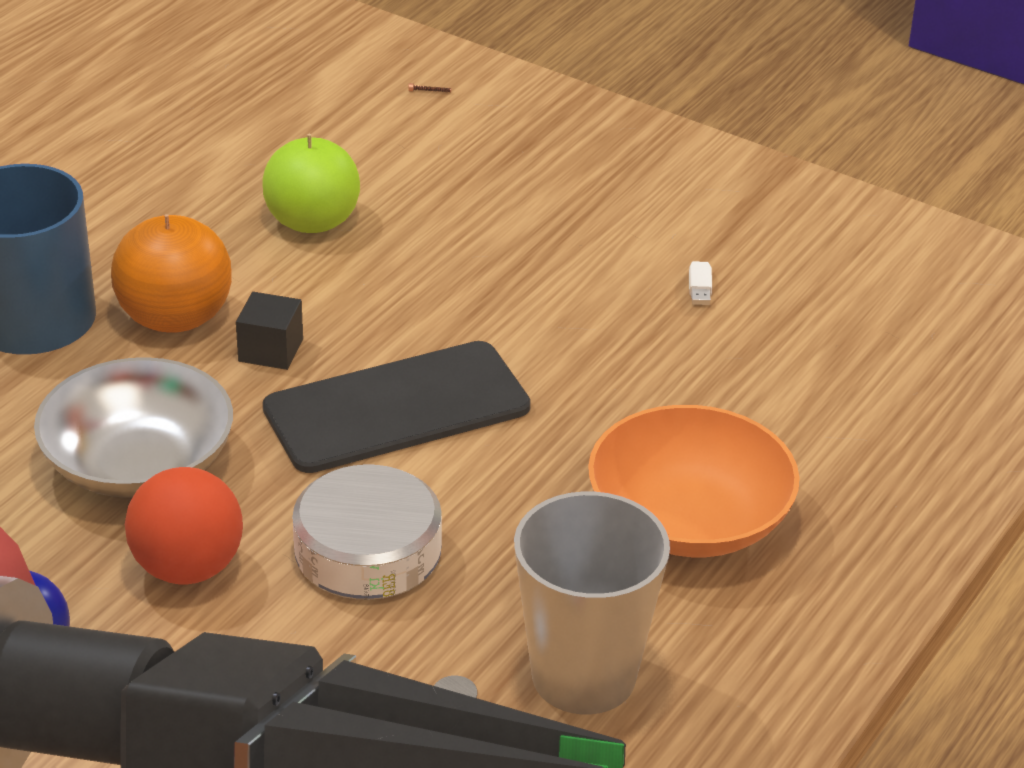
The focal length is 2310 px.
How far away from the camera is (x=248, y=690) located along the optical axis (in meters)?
0.869

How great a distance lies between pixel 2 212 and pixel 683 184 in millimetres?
478

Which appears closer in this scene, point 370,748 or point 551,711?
point 370,748

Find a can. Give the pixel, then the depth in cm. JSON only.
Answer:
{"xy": [367, 532], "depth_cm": 130.1}

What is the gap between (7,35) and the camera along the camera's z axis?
5.850 ft

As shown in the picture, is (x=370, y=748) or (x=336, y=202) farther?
(x=336, y=202)

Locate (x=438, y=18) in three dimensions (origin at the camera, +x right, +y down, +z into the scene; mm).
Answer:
(-106, -528, 3331)

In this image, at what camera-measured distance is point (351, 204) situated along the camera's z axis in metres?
1.567

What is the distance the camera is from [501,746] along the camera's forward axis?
33.69 inches

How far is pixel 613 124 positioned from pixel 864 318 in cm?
28.1

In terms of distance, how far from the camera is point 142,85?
68.14 inches

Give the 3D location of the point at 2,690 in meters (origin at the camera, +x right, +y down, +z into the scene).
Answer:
(-0.199, 0.120, 0.902)

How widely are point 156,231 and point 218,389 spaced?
0.128m

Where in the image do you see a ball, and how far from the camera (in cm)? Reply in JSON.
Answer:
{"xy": [183, 525], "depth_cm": 127.2}

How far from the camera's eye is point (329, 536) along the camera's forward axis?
4.257 ft

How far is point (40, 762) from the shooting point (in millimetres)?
1209

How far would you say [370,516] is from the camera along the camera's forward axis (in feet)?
4.302

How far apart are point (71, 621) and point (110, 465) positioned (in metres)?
0.129

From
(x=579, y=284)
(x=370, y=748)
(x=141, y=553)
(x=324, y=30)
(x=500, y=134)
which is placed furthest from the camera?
(x=324, y=30)
